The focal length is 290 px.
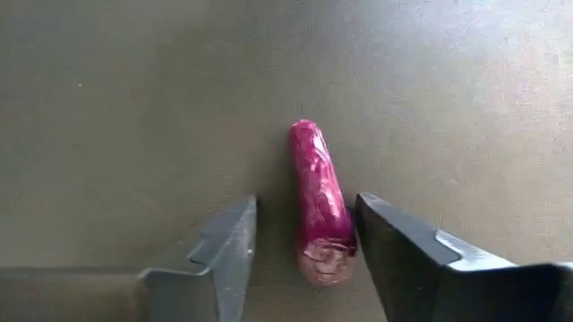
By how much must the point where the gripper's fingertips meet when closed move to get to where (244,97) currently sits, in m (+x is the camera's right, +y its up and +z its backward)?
(-0.026, 0.042, -0.002)

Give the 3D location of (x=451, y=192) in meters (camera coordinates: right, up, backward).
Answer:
(0.062, -0.012, -0.107)

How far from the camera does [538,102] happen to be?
0.12m

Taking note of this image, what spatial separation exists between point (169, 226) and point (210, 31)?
0.251 feet

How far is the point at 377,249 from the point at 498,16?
4.47 inches

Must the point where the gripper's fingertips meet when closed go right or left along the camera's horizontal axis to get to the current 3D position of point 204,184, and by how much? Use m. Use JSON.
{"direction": "left", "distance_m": 0.039}

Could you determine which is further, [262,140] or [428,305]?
[262,140]

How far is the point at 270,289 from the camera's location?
0.324 feet

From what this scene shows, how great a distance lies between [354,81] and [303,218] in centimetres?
5.7

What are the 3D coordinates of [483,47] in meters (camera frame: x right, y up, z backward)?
(0.082, 0.046, -0.119)

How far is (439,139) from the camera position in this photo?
111 mm

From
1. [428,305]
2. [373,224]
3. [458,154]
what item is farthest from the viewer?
[458,154]

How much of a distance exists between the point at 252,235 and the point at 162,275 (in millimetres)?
57

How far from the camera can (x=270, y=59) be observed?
0.11m

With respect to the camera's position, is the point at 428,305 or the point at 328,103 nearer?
the point at 428,305

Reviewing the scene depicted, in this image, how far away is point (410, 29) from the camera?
0.12 metres

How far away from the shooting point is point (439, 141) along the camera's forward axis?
0.363 feet

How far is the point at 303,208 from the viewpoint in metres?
0.09

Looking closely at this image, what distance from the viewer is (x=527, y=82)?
0.12 meters

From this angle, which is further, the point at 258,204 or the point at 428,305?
the point at 258,204

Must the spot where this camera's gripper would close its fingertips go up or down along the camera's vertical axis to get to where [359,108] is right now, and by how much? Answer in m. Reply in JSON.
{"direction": "up", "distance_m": 0.038}

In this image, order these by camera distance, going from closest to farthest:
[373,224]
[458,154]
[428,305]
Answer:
[428,305] < [373,224] < [458,154]

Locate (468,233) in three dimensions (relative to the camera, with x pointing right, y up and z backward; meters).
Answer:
(0.067, -0.027, -0.105)

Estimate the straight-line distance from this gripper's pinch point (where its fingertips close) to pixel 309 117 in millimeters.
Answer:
35

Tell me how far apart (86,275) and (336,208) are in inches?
2.75

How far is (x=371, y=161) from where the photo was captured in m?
0.11

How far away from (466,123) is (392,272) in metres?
0.07
